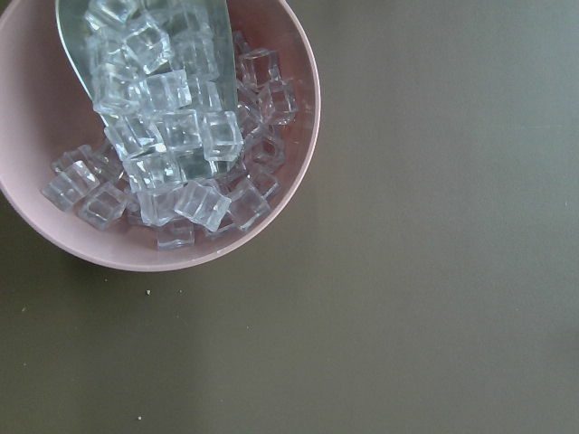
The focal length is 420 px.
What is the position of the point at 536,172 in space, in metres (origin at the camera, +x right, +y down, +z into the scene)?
(0.206, -0.036, 0.350)

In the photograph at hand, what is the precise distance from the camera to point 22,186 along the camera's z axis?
0.25 metres

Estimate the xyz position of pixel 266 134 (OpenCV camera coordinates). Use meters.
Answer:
(-0.017, -0.057, 0.294)

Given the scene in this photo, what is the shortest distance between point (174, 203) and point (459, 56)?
0.26m

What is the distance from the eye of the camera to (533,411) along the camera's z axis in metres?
0.34

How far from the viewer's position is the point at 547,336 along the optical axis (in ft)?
1.13

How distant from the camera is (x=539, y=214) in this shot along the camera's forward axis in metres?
0.35

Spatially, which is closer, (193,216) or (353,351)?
(193,216)

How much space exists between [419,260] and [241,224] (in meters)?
0.16

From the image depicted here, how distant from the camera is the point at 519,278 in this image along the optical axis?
1.136 feet

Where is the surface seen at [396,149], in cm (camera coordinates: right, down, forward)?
(8.8, -5.5, 34.6)

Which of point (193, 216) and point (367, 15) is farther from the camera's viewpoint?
point (367, 15)

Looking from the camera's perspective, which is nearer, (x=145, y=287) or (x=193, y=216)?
(x=193, y=216)

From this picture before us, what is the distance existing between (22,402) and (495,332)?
1.256 feet

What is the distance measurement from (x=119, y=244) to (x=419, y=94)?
26.0 centimetres

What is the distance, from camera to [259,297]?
33.7 cm

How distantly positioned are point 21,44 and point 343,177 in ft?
0.78

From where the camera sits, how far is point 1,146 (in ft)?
0.81

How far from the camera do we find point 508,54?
0.35 meters

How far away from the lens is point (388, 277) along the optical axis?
34.2cm

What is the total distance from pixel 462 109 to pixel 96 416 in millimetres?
386
